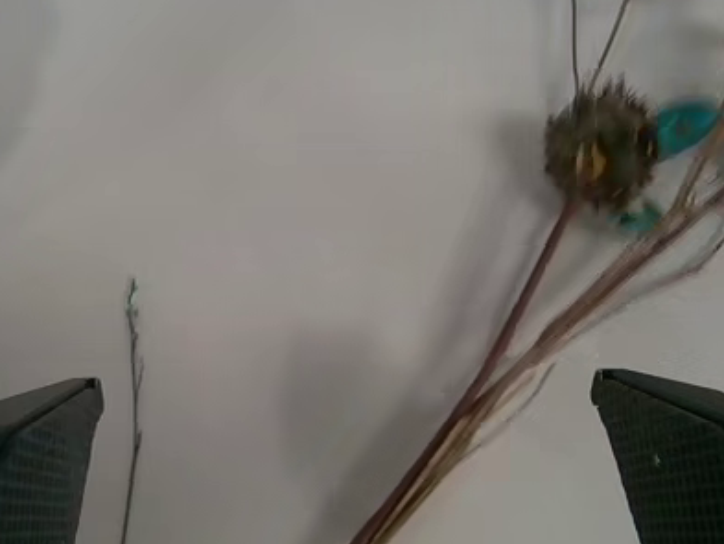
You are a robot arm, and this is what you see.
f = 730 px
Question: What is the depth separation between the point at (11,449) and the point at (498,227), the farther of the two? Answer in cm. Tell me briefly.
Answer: About 13.6 centimetres further away.

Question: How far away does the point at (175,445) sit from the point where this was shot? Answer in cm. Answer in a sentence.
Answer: The point at (175,445) sits about 16.9 centimetres away.

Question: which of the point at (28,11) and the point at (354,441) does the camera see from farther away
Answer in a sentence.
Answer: That's the point at (28,11).

